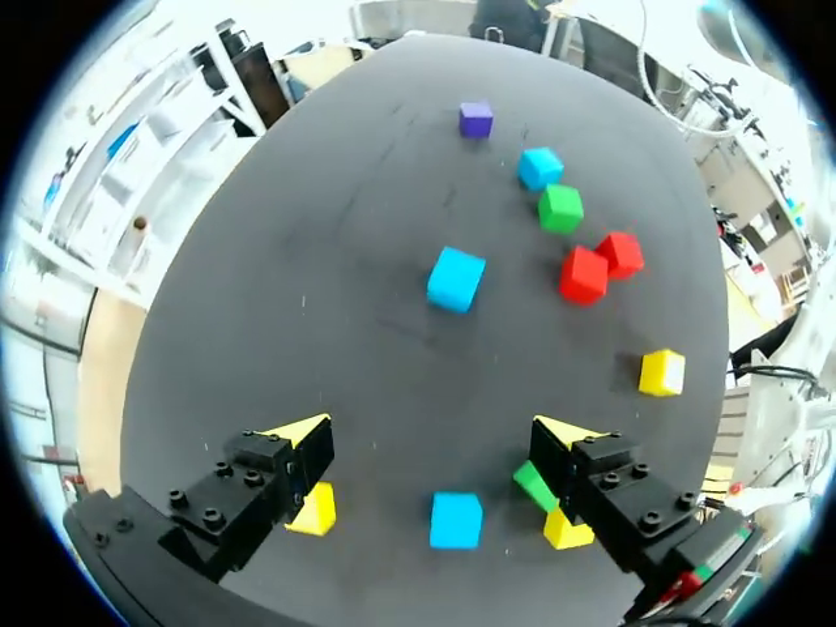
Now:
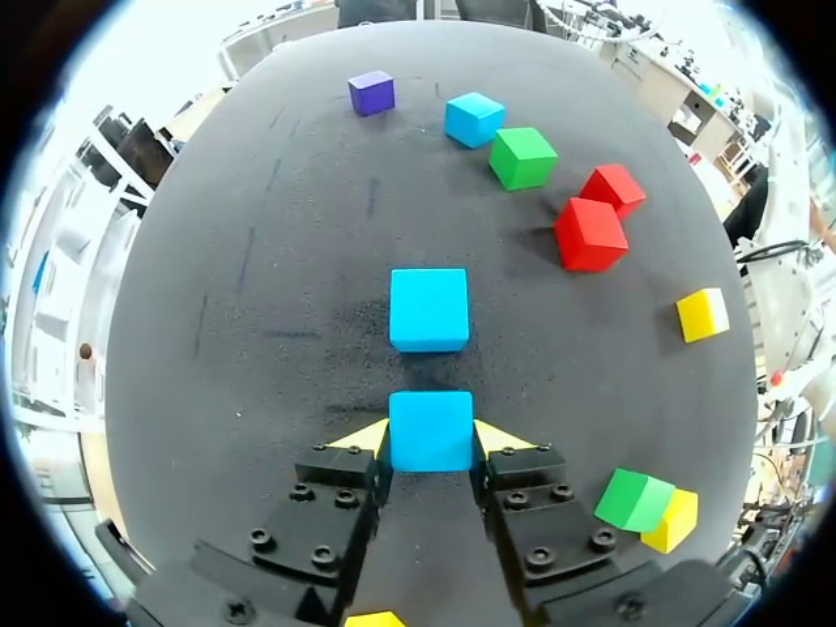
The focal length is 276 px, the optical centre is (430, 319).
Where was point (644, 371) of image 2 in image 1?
[593, 392]
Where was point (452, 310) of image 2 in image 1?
[467, 285]
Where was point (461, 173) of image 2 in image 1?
[516, 206]
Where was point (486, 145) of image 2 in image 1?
[539, 192]
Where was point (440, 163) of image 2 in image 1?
[504, 194]
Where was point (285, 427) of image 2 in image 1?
[332, 323]
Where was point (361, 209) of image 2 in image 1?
[437, 207]
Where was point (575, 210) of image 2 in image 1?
[575, 254]
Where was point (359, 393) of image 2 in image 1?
[392, 319]
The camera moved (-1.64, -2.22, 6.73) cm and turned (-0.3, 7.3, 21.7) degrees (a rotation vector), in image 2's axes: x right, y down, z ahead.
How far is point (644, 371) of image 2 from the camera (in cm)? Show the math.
Same point in image 1: (593, 392)
Lens distortion: too large to triangulate
Depth ≈ 12.7 cm
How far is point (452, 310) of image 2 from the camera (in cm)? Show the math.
Same point in image 1: (467, 285)
Lens distortion: small
With the camera's turn undone = (467, 285) rotated by (0.3, -7.3, -21.7) degrees = (417, 279)
Parallax in x = 417 - 452 = -35 px
Pixels from centre = 417 - 430 = -13 px
Depth = (focal length · move right - pixels from centre · move ahead) / parallax = (276 · (-1.64) - (-13) · 6.73) / (-35) = (-452.64 - (-87.49)) / (-35) = -365.15 / (-35) = 10.4 cm
